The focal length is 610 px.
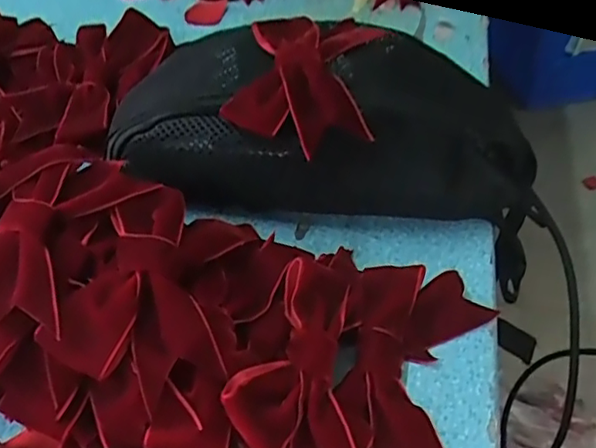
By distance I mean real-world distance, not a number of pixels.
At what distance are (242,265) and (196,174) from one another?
0.08 meters

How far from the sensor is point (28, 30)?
519 mm

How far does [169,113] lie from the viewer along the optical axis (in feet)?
1.24

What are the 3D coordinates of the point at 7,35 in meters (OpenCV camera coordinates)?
(-0.245, -0.158, 0.513)

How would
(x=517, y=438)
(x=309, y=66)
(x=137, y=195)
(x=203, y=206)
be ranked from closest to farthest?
1. (x=137, y=195)
2. (x=309, y=66)
3. (x=203, y=206)
4. (x=517, y=438)

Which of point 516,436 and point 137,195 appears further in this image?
point 516,436

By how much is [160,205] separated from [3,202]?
3.29 inches

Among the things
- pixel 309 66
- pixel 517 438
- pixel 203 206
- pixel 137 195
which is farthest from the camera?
pixel 517 438

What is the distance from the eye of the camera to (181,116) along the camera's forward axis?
372 mm

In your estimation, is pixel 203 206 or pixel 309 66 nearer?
pixel 309 66

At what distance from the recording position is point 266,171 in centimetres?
37.4

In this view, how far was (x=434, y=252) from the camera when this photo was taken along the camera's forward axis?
1.280 feet

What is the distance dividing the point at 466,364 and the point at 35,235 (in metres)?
0.24

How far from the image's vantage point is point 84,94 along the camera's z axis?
0.45m

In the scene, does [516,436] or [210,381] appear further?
[516,436]

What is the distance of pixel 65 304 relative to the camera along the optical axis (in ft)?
0.95

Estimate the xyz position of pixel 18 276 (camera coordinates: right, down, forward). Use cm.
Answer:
(-13.2, 2.5, 28.9)

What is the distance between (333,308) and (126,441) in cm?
12.3

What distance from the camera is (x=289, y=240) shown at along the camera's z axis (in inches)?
15.99

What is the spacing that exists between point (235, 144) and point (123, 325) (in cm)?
13.3

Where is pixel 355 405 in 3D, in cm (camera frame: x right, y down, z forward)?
(3.0, 9.5, 31.7)

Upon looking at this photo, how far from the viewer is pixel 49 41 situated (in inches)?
19.87

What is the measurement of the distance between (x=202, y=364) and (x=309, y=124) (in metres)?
0.17
